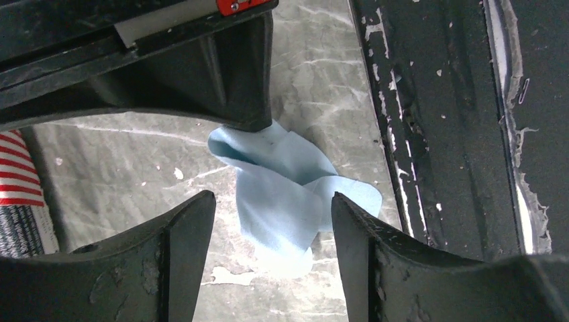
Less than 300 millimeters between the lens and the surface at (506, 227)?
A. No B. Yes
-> B
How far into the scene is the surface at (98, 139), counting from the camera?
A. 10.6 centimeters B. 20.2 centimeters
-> B
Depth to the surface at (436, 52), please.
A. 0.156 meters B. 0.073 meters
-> A
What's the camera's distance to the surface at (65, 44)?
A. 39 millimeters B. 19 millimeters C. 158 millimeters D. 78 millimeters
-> D
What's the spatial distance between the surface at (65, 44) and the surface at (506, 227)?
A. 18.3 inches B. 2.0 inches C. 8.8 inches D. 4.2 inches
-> C
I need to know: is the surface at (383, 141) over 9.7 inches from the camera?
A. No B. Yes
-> A
